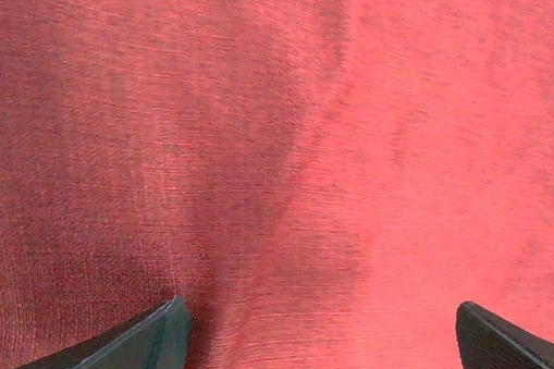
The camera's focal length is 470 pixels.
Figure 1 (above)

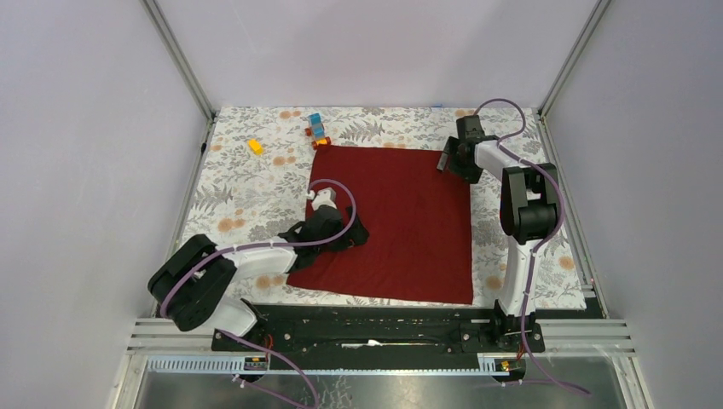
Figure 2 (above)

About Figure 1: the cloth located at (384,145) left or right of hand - right
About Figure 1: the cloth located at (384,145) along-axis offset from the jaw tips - 6.7 cm
